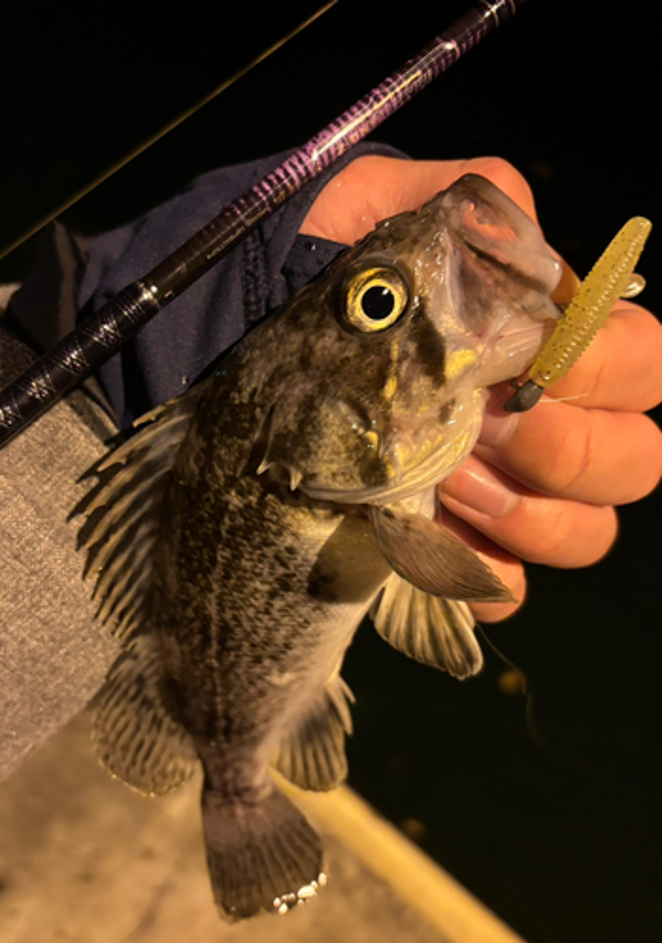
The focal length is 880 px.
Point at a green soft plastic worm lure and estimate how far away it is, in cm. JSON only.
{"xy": [587, 312], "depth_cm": 18.4}
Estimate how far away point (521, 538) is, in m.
0.251
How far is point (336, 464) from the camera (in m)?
0.201
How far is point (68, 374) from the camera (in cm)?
22.4
